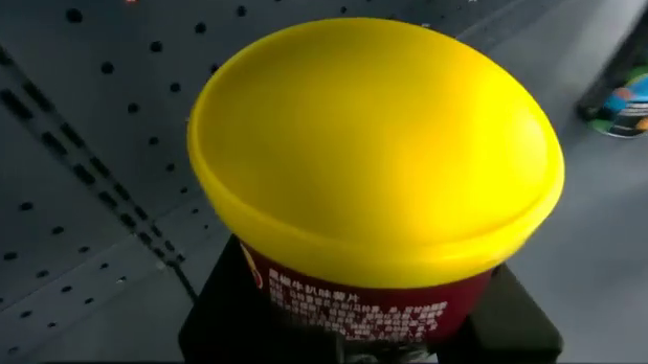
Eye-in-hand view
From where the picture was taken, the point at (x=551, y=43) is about 45.7 cm away.
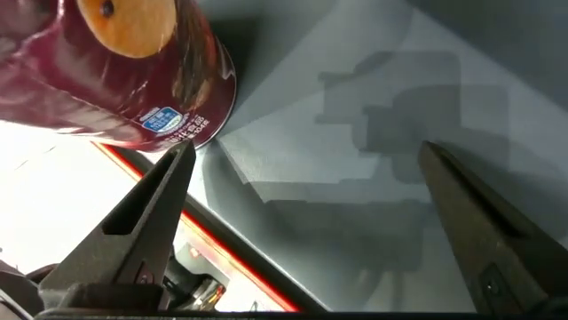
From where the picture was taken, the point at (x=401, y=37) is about 13.8 cm away.
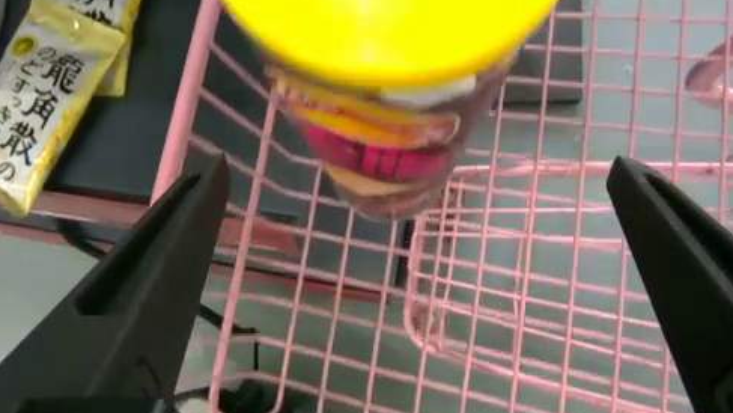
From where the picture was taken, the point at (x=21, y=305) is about 103.5 cm away.
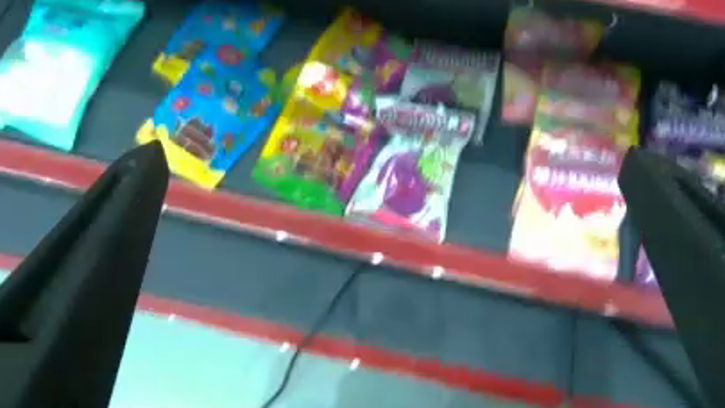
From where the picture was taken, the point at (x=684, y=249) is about 10.6 cm away.
